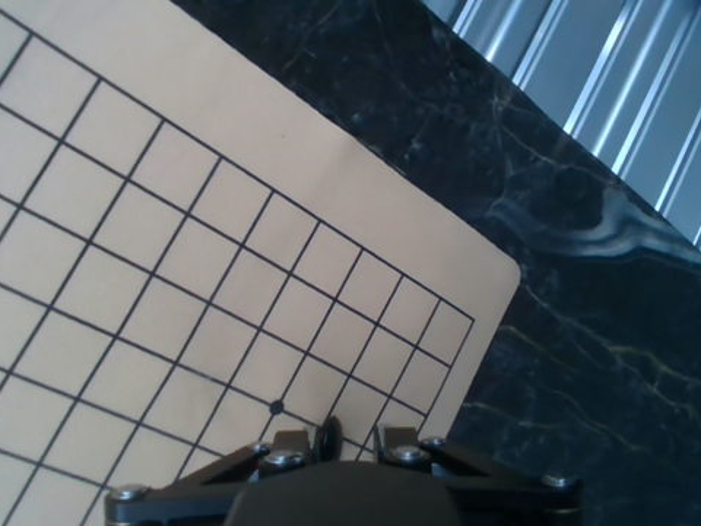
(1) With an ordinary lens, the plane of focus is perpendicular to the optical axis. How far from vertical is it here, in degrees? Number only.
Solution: 60
